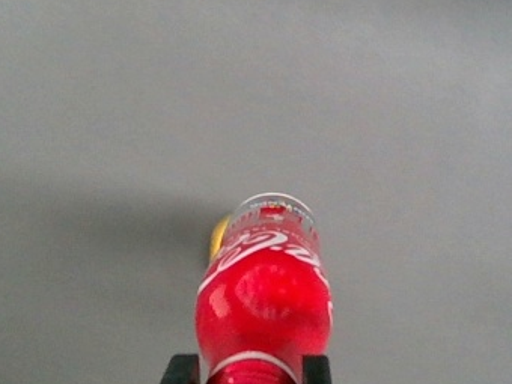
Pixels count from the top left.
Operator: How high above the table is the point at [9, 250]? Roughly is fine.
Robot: about 0 cm
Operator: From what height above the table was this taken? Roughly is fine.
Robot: about 56 cm
